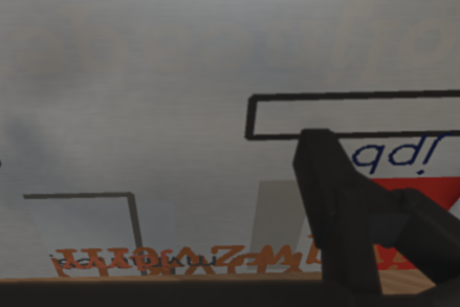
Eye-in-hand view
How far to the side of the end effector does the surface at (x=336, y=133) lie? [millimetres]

right: 66

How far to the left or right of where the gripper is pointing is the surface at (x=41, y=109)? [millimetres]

left: 37

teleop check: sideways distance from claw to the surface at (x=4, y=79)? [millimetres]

left: 45

